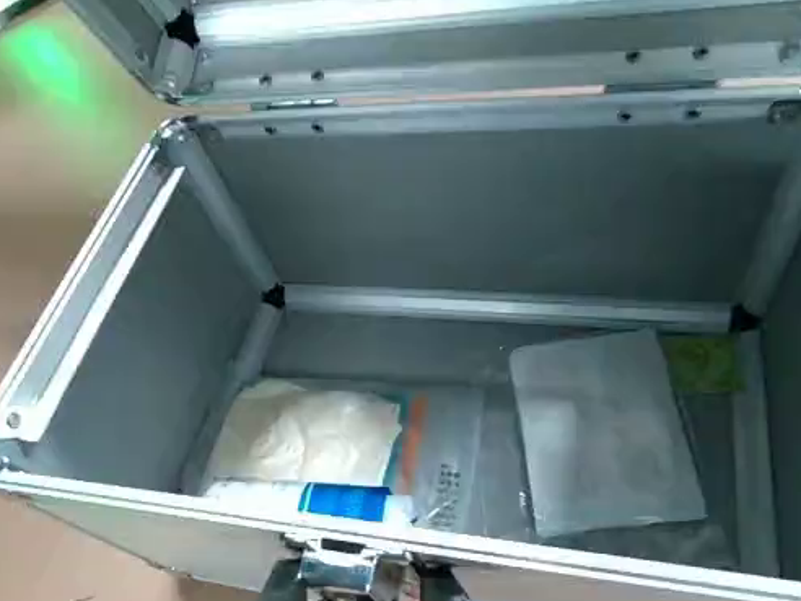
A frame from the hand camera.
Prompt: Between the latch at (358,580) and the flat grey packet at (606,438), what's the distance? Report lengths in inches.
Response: Straight line: 6.0 inches.

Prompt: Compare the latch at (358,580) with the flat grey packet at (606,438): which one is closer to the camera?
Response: It looks like the latch is nearer.

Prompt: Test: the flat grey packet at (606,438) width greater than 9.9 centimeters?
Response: No.

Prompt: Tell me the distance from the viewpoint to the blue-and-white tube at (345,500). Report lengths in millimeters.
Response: About 246 millimeters from the camera.

